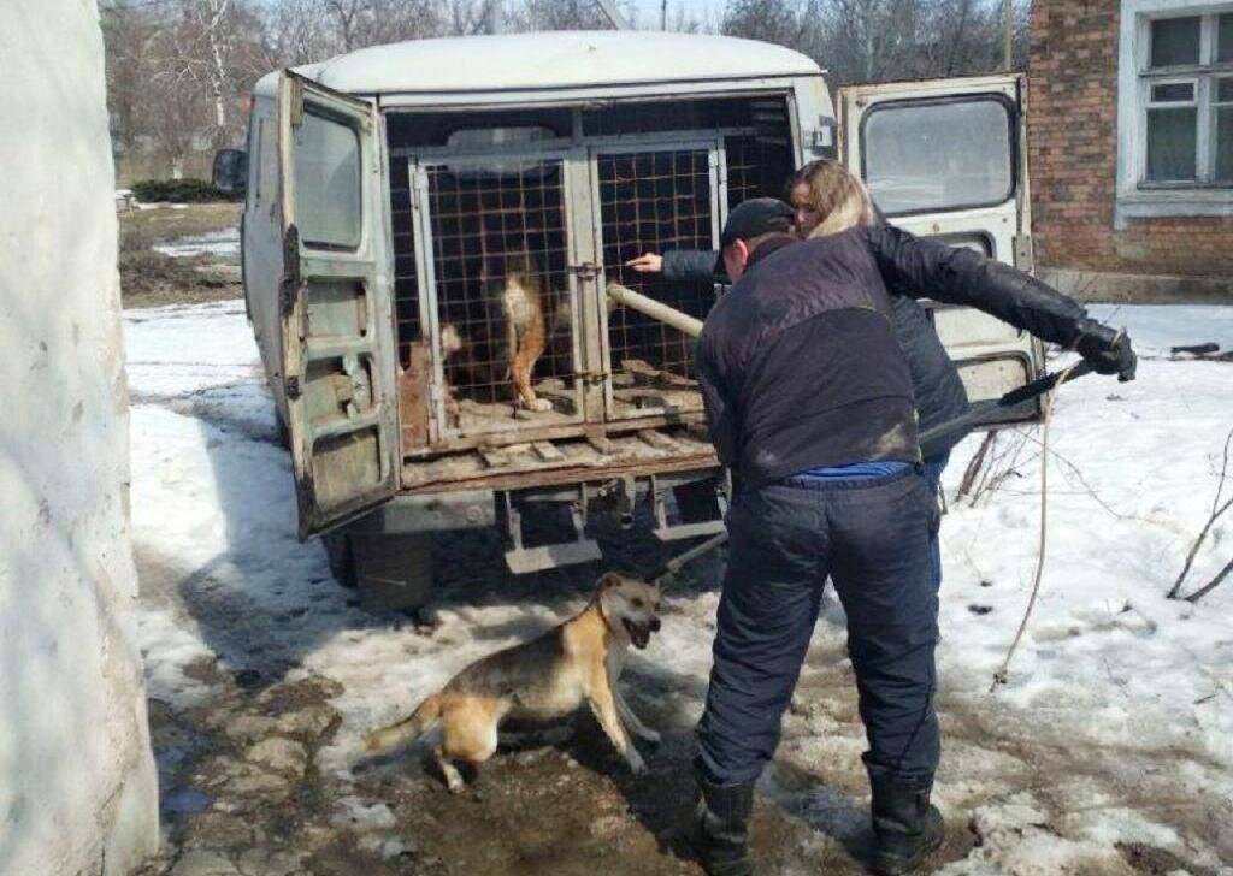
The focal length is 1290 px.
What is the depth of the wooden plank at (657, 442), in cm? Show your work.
Edges: (637, 431), (677, 450)
True span ~ 19.6 cm
Span in the image = sqrt((677 - 637)**2 + (450 - 431)**2) = 44 px
Distance from the camera = focal length * true span / span in the image = 1290 * 19.6 / 44 = 574.6 cm
